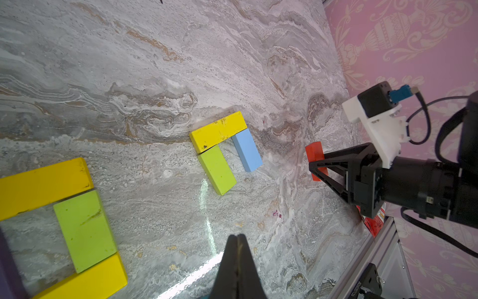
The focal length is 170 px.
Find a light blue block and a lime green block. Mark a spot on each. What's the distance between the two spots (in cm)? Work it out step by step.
Light blue block: at (244, 143), depth ≈ 26.3 cm
Lime green block: at (80, 212), depth ≈ 15.2 cm
Gap across the image ≈ 16.6 cm
Depth gap = 26.3 - 15.2 = 11.1 cm
Straight-line distance = sqrt(gap across the image^2 + depth gap^2) = sqrt(16.6^2 + 11.1^2) = 20.0 cm
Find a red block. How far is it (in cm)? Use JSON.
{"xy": [314, 151], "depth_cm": 28.9}
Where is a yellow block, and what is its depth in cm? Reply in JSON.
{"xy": [38, 187], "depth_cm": 14.1}
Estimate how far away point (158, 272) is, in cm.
18.8
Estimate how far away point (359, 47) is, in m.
0.533
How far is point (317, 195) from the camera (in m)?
0.364
